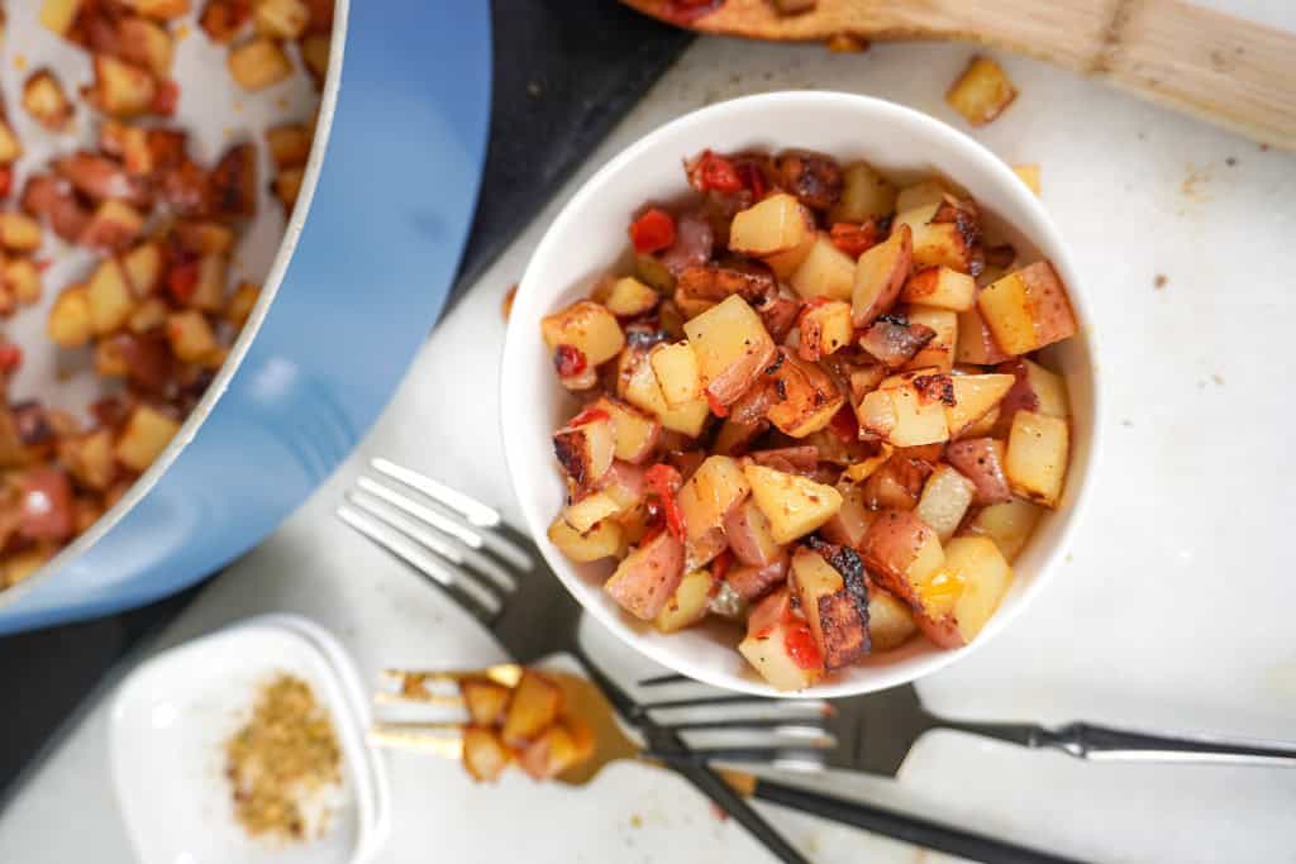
Input: The fork tine seen at (434, 539) vs the diced potato seen at (832, 606): is the first one farther from the camera? Answer yes or no.
Output: Yes
Input: Tell me the distance from the camera to the bowl rim seen at (1033, 229). A rough figure will do. Tell me briefly.
Output: 15 inches, roughly.
Input: Tell me how far into the scene the browned potato cube seen at (1028, 309) sits, measured from the camera. A rough figure will do. Tell me briefly.
Output: Looks like 15 inches.
Input: What's the range from the camera to pixel (1144, 629)? A rough figure will do. Tell me briefly.
Output: Close to 18 inches.
Input: Is pixel (849, 210) or pixel (167, 677) the nearer one? Answer in a sentence.
Output: Pixel (849, 210) is in front.
Input: i need the depth for pixel (843, 34)
A rough figure will do. Tell me briefly.
Output: Depth: 18 inches.
